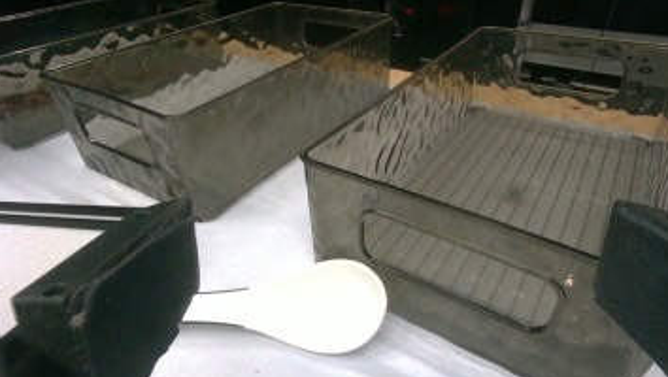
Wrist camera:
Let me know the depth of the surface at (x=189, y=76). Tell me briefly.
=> 40.2 centimeters or so.
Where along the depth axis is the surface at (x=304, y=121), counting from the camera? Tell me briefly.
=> Somewhere near 32.3 centimeters.
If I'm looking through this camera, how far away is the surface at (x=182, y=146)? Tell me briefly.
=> 24.0 centimeters.
